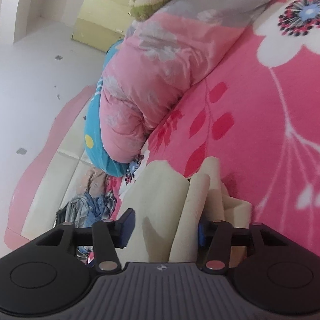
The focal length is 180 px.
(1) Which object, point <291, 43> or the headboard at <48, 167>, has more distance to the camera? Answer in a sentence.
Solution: That's the headboard at <48, 167>.
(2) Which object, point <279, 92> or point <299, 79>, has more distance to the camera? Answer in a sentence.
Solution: That's point <279, 92>.
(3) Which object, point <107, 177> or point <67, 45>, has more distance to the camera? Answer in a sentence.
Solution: That's point <67, 45>.
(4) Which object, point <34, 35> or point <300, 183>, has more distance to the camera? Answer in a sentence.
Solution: That's point <34, 35>.
